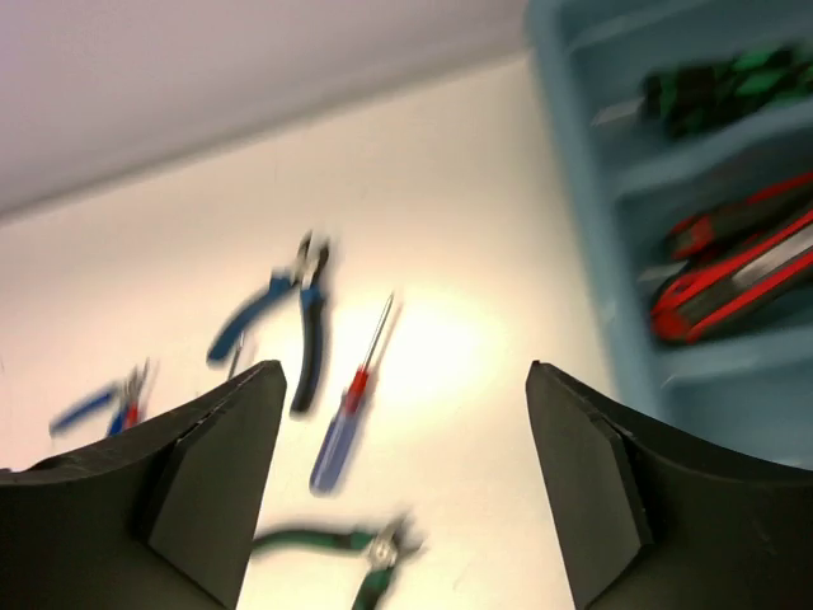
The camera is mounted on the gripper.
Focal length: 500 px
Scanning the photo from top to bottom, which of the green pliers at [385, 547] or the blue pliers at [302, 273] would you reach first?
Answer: The blue pliers.
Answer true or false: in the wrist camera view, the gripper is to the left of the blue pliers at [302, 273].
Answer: False.
